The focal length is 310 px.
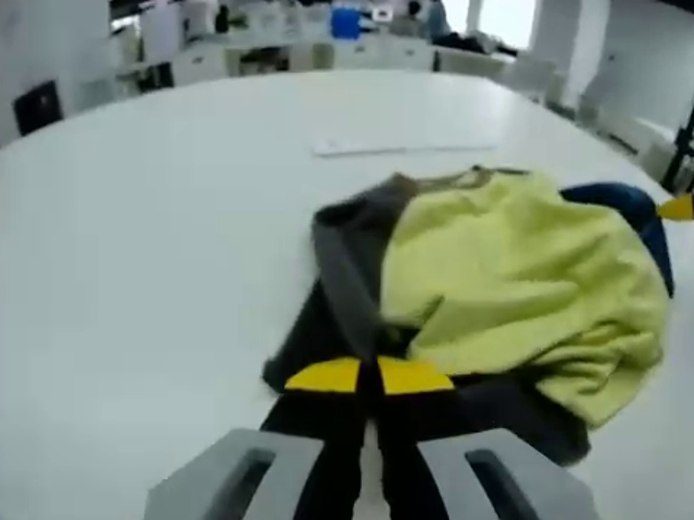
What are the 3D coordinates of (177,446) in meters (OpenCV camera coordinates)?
(-0.099, 0.110, 0.135)

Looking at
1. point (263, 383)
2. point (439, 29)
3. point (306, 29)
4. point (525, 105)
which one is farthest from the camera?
point (439, 29)

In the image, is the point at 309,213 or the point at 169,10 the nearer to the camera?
the point at 309,213

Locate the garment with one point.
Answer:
[515,286]

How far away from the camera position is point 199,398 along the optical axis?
0.525 feet

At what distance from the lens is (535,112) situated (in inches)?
25.88

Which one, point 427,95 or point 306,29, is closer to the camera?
point 427,95

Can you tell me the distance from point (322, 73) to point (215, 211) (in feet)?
2.311

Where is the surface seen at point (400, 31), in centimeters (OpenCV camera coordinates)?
(72.5, -324.6, 349.8)

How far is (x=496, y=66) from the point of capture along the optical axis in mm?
2046

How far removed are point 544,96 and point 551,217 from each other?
2570 millimetres

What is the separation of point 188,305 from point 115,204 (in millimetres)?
209

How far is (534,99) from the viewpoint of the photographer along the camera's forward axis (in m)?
1.961

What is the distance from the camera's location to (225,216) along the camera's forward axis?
28.5cm

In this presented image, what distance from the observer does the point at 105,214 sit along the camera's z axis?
0.925ft

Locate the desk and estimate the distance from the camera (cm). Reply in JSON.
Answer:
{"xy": [107, 251], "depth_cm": 24.2}

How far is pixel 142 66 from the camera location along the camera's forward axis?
1.462 metres

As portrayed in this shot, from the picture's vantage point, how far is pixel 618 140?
2.775 m

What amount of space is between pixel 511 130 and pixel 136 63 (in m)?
2.368
